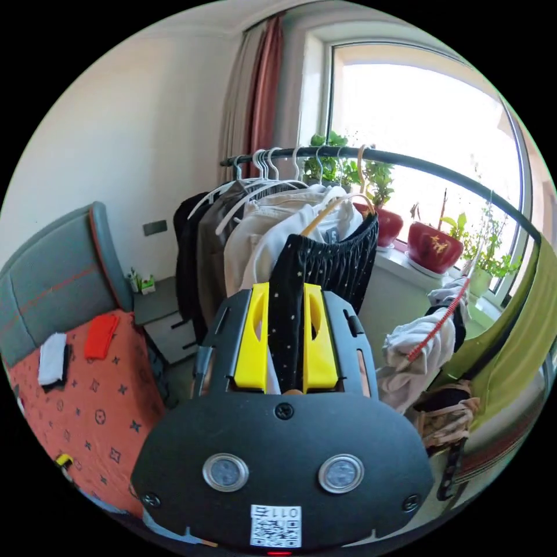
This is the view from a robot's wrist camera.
In the comparison between point (251, 196) and point (309, 419), the closer to the camera is point (309, 419).
Between point (267, 190) and point (232, 266), the one that lies farther from the camera is point (267, 190).
In this image, the depth of point (309, 181) is roughly 0.708 metres.
